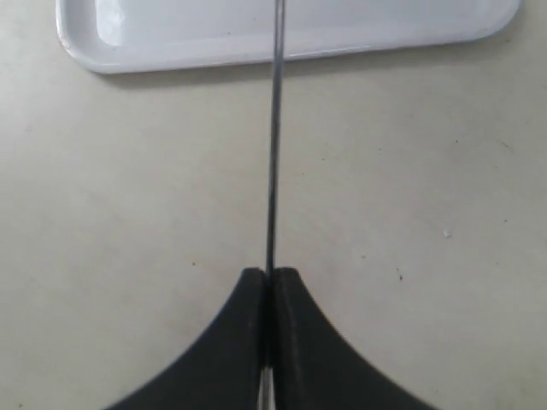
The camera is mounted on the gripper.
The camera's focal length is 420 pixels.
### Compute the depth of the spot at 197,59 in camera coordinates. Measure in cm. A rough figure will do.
24 centimeters.

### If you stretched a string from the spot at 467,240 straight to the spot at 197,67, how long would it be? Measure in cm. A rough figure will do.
18 centimeters.

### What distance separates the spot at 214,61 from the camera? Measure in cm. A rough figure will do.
24 centimeters.

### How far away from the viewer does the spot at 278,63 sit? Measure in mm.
243 millimeters.

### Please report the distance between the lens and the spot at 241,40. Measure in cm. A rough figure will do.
24 centimeters.

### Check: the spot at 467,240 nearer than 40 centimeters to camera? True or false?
True.

